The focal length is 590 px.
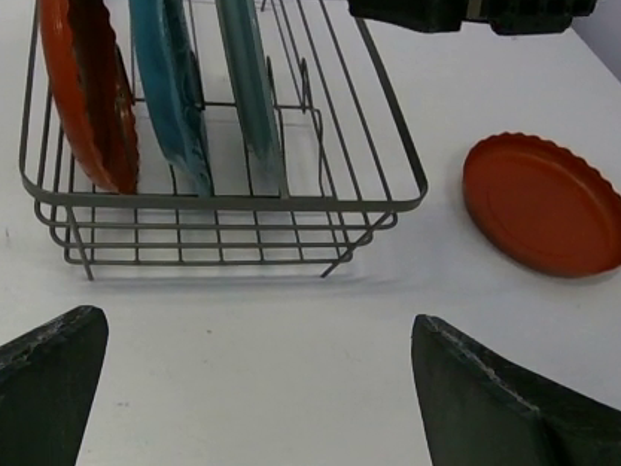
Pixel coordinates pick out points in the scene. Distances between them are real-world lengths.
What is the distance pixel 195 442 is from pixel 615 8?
79.8cm

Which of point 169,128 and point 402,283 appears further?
point 402,283

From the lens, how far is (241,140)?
525 millimetres

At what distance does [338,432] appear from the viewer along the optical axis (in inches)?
15.08

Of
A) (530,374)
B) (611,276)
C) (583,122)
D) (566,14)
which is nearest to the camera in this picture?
(530,374)

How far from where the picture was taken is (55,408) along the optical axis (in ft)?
0.379

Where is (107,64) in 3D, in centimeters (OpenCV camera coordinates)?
(-14.0, -11.6, 40.1)

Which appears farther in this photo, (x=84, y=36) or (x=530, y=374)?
(x=84, y=36)

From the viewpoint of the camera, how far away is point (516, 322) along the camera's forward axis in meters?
0.483

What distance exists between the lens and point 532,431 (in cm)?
7.8

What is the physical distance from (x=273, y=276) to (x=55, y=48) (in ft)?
0.709

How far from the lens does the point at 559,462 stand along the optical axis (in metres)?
0.070

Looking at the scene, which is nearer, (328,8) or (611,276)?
(611,276)

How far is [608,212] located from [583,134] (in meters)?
0.130

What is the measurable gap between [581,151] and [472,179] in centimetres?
16.9

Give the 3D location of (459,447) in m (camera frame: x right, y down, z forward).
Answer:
(0.028, 0.040, 0.109)

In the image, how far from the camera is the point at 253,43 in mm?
316

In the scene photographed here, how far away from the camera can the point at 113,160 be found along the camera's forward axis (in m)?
0.386

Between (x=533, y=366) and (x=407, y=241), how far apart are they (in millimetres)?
141

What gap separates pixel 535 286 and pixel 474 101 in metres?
0.244

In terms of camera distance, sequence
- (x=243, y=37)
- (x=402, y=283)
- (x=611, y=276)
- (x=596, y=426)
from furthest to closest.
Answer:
(x=611, y=276)
(x=402, y=283)
(x=243, y=37)
(x=596, y=426)

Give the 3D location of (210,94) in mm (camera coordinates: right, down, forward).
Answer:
(-94, -130, 552)

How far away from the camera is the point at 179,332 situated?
0.395 metres
